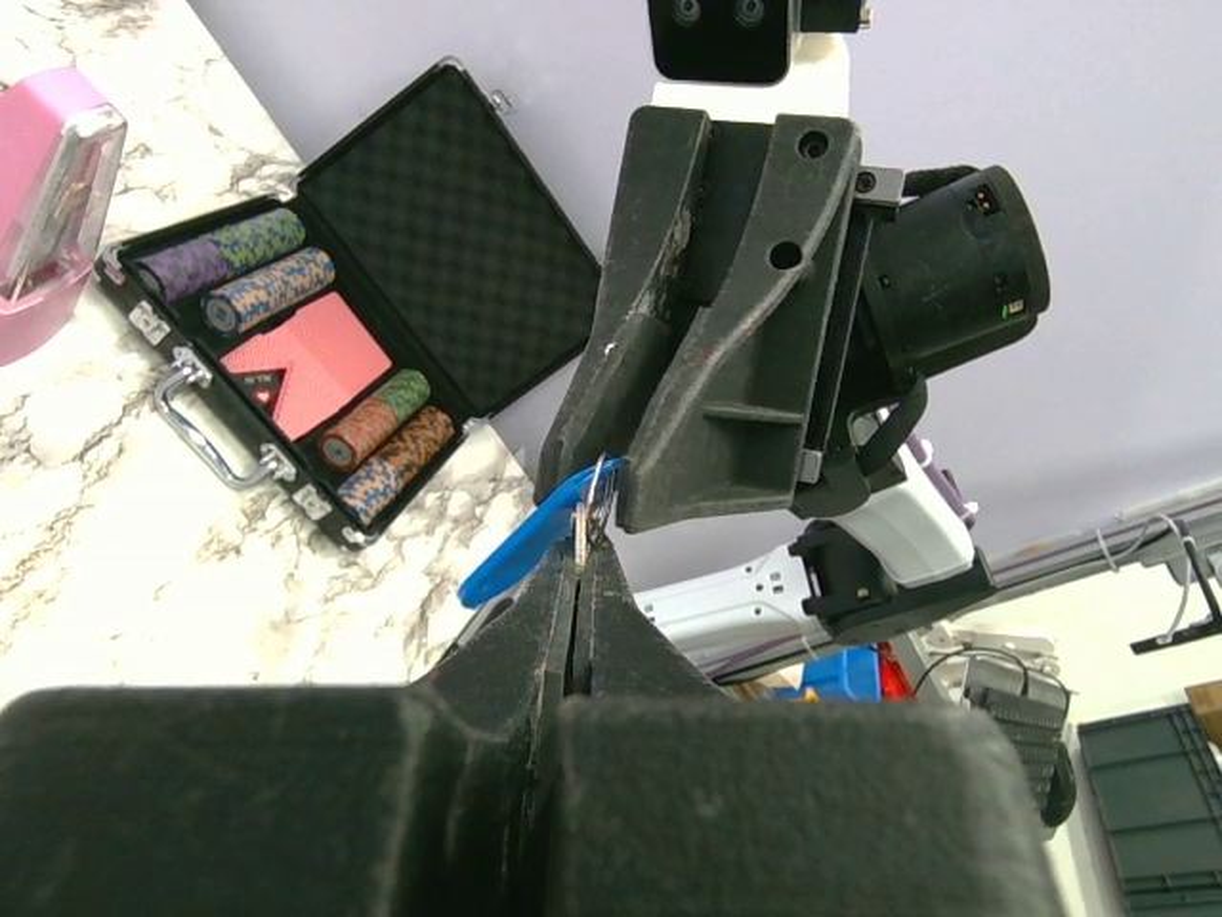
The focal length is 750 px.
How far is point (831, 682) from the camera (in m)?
1.14
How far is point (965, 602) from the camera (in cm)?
51.2
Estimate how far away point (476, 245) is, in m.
0.75
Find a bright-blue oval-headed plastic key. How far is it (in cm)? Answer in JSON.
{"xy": [548, 524], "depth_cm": 14.9}
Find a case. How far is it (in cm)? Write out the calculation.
Position in the image: (464, 268)
Endpoints: (180, 434), (547, 189)
Size in the image = sqrt((547 - 180)**2 + (434 - 189)**2) = 441 px
Physical size ~ 40.5 cm
Depth = focal length * physical size / size in the image = 750 * 40.5 / 441 = 68.9 cm
